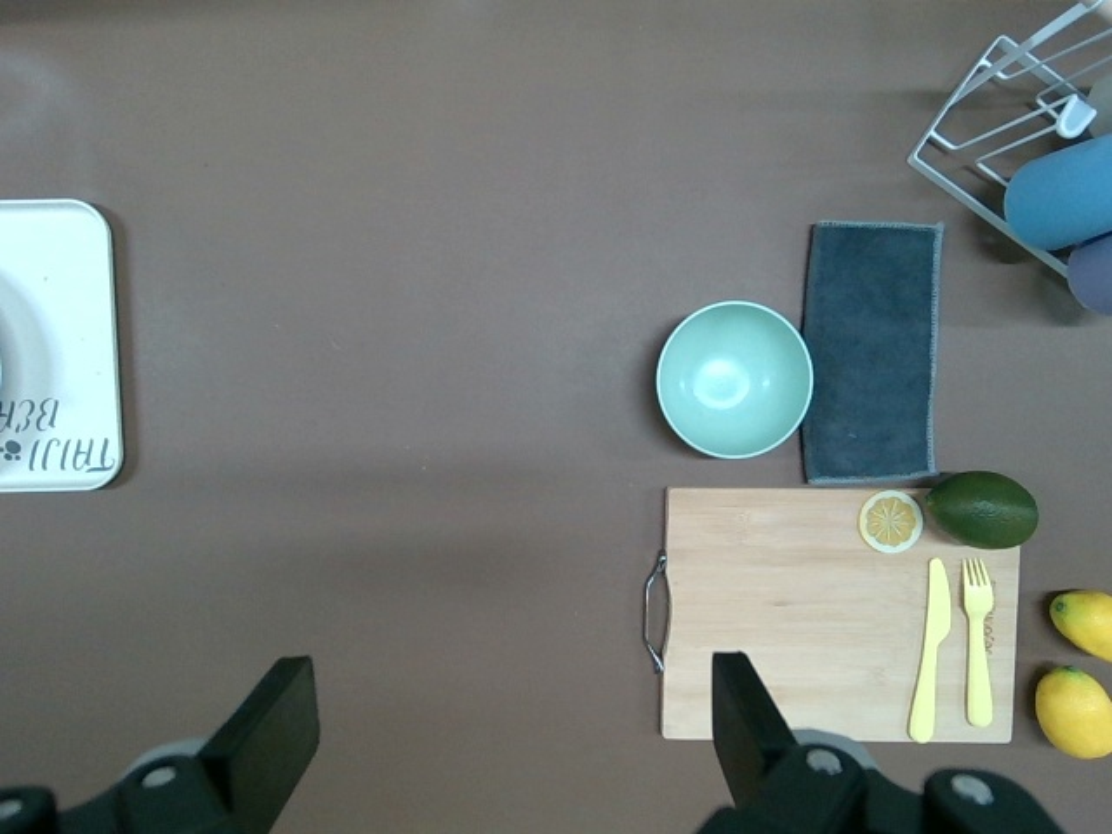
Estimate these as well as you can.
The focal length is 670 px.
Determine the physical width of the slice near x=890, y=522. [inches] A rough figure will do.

Roughly 2 in

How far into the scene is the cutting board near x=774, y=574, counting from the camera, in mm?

Roughly 615 mm

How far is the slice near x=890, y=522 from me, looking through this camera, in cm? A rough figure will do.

Roughly 61 cm

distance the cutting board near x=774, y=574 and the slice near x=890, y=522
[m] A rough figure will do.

Roughly 0.12 m

